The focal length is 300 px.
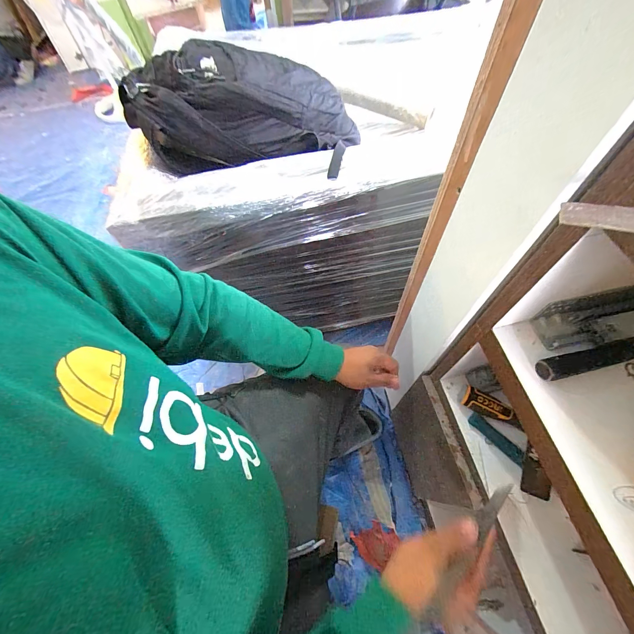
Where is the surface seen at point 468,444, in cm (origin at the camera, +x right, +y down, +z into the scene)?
(26.3, 22.2, 51.4)

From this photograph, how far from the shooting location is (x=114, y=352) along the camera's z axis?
0.767ft

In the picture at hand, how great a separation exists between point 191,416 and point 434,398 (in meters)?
0.460

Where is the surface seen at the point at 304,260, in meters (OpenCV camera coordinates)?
(-0.028, -0.125, 0.662)

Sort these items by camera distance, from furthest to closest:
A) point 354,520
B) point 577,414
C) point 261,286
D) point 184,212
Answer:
point 354,520 > point 261,286 > point 184,212 > point 577,414

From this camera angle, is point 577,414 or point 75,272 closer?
point 75,272

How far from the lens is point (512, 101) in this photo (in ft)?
0.896

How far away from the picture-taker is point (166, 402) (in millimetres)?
263

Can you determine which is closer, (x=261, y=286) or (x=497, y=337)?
(x=497, y=337)

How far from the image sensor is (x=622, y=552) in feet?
0.888

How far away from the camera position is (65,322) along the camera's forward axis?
0.689 ft

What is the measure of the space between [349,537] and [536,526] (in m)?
0.560

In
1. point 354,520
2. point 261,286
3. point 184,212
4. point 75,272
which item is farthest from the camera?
point 354,520

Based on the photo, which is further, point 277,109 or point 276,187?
point 277,109

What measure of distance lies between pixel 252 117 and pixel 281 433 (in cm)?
58.0

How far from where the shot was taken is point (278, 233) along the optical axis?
0.579 meters

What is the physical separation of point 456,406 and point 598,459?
9.58 inches

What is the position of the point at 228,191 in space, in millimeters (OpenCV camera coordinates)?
(-155, -220, 517)

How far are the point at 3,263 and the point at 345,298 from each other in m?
0.700

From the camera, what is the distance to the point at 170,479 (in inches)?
9.04

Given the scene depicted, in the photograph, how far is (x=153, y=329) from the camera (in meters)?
0.312

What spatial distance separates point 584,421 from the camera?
325 millimetres

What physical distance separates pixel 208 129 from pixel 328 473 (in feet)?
3.169
